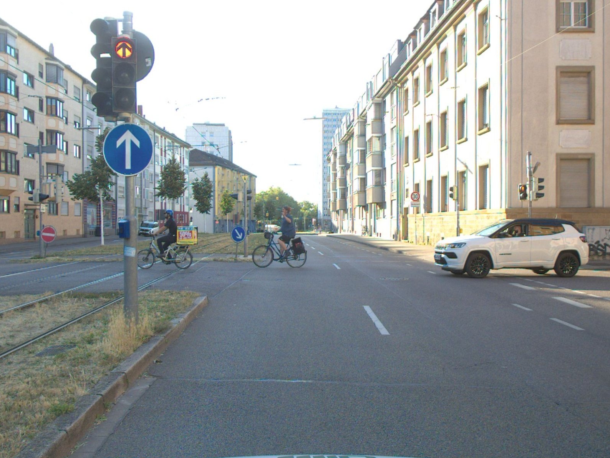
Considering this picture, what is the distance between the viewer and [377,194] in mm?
53870

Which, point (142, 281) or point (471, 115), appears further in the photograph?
point (471, 115)

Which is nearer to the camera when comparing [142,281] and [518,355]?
[518,355]

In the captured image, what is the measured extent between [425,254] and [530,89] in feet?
28.0

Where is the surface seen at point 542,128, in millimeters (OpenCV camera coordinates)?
(9671, -3890, 25346)

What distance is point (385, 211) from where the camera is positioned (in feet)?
174

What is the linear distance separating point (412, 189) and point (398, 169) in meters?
4.73

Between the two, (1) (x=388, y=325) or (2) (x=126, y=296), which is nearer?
(1) (x=388, y=325)

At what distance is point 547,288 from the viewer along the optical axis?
1480cm

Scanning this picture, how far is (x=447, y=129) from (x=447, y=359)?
28.1m

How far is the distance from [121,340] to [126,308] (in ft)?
11.0

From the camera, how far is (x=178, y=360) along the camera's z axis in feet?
22.6

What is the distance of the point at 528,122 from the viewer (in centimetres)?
2533

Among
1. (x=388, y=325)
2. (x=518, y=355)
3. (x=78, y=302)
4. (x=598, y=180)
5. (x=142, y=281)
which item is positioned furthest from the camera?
(x=598, y=180)

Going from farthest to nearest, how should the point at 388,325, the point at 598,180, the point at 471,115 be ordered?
the point at 471,115, the point at 598,180, the point at 388,325

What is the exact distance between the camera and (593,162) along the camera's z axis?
2546cm

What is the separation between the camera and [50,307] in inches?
429

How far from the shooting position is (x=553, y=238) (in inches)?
705

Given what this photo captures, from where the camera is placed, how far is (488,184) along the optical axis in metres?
28.2

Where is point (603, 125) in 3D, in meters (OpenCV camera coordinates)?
(12.15, -4.01, 25.48)

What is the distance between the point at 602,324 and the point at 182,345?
21.2ft

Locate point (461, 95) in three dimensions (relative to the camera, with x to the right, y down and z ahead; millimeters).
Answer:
(7920, -6460, 31514)

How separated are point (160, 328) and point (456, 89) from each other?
2768 cm
